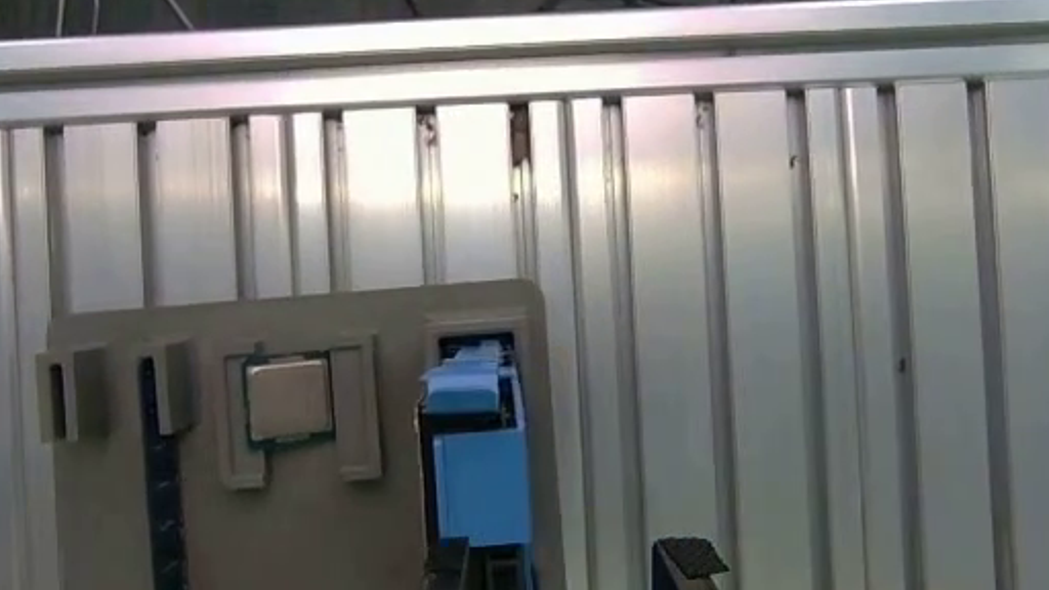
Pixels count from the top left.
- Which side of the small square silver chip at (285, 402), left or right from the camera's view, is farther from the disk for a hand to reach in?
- left
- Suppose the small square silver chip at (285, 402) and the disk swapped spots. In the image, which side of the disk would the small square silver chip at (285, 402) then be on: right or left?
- right
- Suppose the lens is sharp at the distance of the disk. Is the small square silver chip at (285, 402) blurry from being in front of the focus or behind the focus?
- behind the focus
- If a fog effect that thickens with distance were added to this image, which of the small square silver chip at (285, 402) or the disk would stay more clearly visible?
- the disk
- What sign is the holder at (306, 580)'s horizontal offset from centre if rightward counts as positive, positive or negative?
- negative
